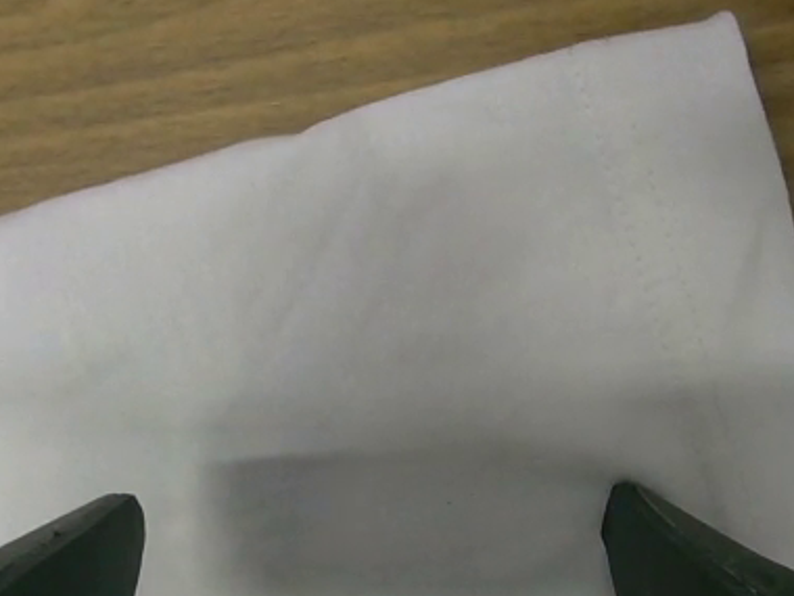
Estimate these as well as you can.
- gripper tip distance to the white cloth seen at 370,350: 3.1 centimeters
